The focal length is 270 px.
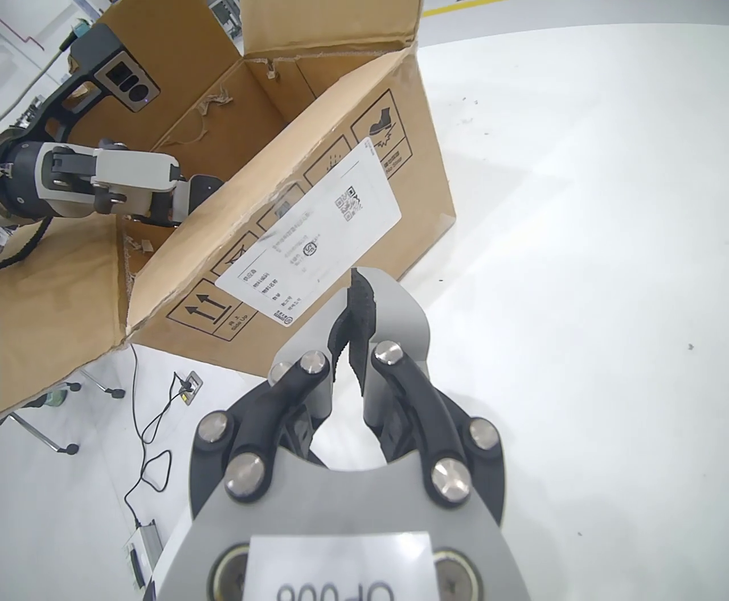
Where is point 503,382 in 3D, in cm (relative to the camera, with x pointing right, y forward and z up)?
(11.2, 19.7, -6.6)

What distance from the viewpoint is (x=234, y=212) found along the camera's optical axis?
6.26 inches

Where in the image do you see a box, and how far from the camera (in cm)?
(319,227), 17.7 cm

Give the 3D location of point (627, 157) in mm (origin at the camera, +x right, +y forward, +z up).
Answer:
(242, 214, 120)

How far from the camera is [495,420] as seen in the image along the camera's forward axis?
190mm

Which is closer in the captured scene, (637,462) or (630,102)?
(637,462)

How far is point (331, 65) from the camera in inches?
9.02

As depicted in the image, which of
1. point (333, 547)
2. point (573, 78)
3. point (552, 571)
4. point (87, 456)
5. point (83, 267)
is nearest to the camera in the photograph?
point (333, 547)

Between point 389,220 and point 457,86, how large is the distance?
291 millimetres

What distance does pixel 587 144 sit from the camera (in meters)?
0.24

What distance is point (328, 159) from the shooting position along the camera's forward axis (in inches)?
6.07

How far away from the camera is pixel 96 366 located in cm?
173.5

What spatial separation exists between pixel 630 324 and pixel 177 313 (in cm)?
29.3

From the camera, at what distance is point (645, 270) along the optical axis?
179 mm

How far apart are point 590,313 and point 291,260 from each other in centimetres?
21.6

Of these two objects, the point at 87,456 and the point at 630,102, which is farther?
the point at 87,456

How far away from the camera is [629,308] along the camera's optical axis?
17.6cm

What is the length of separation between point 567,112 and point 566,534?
362 millimetres
